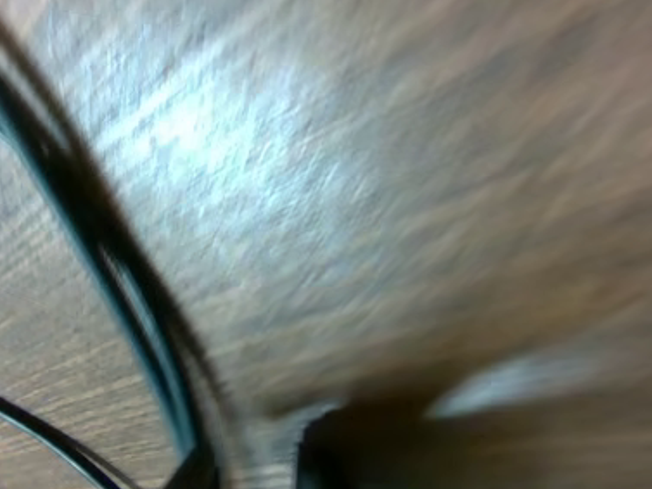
What distance is point x=229, y=287 from the camera at?

3.4 in

What distance is point x=187, y=308 from the camera at?

3.7 in

What distance is point x=294, y=140 from the camera at?

2.8 in

What distance is point x=130, y=189 from the camera at?

3.5 in

What distance is point x=37, y=403 from the camera at?

5.2 in

What distance is point x=300, y=94 from the camera at?

2.7 in

